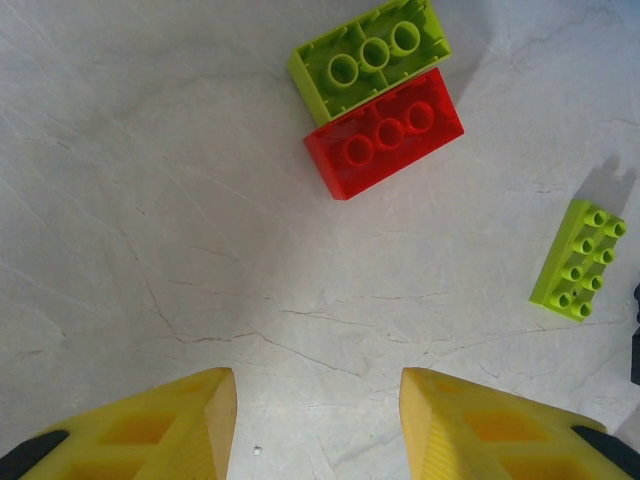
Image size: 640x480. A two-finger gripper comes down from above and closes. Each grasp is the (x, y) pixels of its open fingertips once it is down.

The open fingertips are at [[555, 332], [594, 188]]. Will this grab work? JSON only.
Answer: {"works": true}

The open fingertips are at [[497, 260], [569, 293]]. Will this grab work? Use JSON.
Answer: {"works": false, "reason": "finger_hits_object"}

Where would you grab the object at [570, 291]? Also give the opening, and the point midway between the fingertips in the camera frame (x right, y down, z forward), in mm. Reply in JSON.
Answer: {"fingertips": [[539, 243], [606, 277]], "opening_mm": 54, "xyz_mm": [149, 11, 223]}

